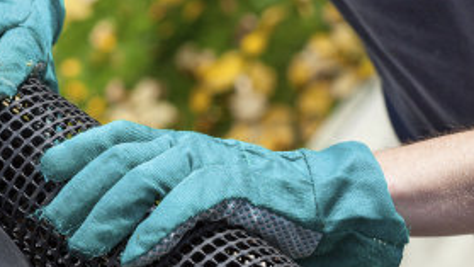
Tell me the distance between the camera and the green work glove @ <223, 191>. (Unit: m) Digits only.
0.97
